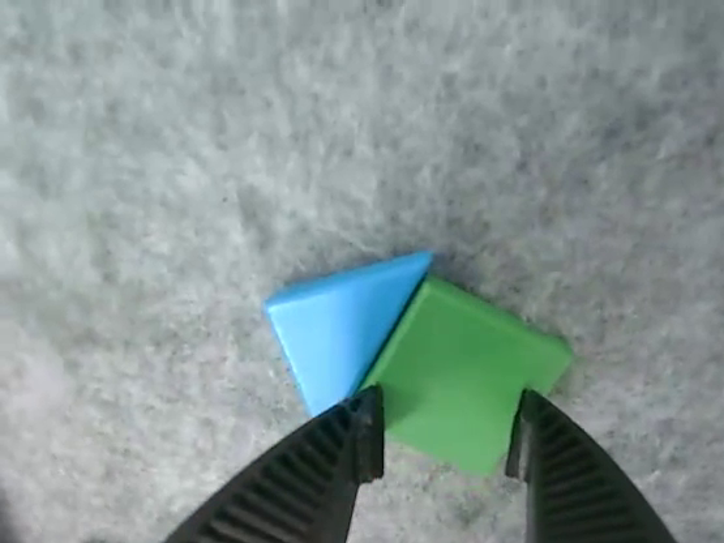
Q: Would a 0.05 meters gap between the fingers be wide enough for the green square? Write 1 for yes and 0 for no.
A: 1
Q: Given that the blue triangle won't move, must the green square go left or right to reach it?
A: Left
